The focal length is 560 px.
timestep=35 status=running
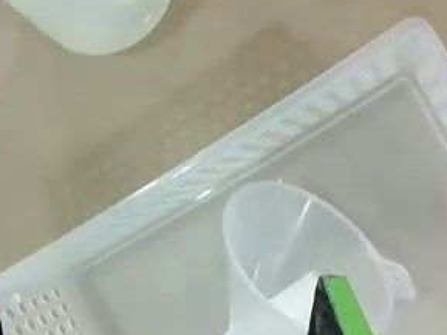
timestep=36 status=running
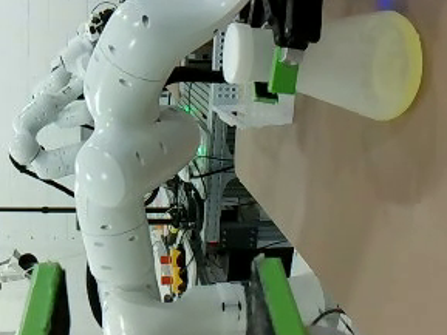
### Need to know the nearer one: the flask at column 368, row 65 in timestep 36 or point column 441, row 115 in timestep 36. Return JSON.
{"result": "point column 441, row 115 in timestep 36"}

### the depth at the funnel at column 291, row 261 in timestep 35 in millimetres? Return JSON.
{"result_mm": 329}

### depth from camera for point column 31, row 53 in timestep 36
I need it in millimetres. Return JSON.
{"result_mm": 3857}

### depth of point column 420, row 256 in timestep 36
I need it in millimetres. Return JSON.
{"result_mm": 488}

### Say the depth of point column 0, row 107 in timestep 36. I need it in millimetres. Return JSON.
{"result_mm": 3895}

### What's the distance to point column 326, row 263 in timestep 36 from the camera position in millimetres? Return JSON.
{"result_mm": 681}

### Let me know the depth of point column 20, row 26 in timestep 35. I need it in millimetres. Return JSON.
{"result_mm": 375}

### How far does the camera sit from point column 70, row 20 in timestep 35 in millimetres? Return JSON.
{"result_mm": 298}

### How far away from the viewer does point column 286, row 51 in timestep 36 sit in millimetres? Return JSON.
{"result_mm": 453}

